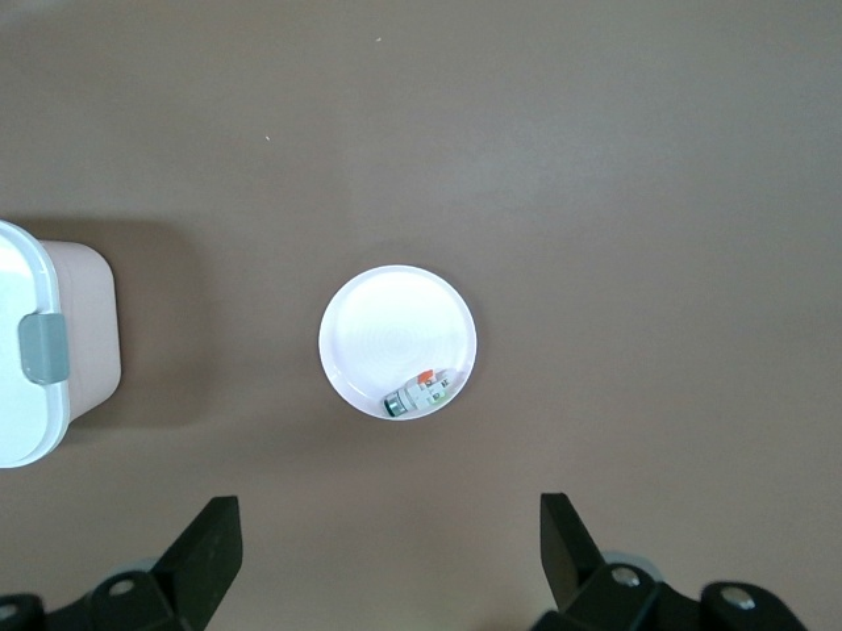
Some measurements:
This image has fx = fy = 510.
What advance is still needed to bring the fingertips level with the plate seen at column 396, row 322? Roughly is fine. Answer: 18 in
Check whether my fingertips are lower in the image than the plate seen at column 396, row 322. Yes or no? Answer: Yes
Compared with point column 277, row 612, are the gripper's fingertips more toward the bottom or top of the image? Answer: Top
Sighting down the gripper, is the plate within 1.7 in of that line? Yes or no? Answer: Yes
